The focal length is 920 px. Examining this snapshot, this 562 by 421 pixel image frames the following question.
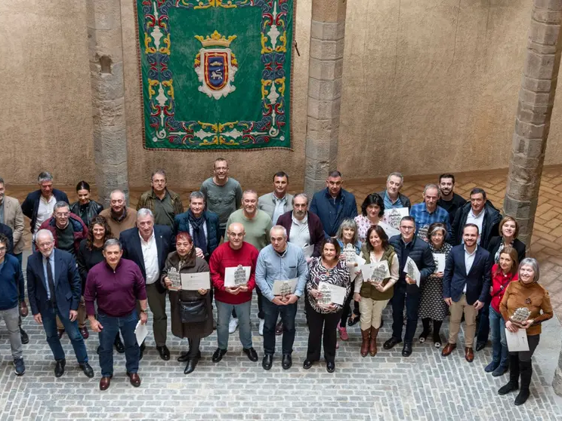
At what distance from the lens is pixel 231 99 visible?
13.1 metres

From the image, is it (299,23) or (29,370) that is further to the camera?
(299,23)

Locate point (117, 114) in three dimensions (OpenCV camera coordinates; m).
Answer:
(-1.96, -1.16, 11.05)

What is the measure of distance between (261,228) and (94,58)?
9.37ft

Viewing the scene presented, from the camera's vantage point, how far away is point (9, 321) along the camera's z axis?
951 centimetres

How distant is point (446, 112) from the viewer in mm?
14591

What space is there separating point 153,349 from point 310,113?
349 centimetres

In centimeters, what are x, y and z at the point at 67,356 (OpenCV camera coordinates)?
(-234, 160, 1008)

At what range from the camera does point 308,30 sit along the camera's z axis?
13.3m

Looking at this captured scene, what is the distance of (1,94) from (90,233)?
502cm

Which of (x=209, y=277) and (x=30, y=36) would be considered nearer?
(x=209, y=277)

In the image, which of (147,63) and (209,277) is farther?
(147,63)

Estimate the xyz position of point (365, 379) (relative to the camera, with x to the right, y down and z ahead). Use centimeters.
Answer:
(91, 181, 991)

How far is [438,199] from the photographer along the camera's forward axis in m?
10.6

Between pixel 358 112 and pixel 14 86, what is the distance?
5.17 metres

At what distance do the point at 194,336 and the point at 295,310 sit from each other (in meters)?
1.11

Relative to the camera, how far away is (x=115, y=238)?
31.3ft

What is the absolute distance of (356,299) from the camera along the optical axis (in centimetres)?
997

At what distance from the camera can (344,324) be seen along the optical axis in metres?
10.6

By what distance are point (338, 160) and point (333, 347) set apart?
514cm

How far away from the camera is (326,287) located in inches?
366
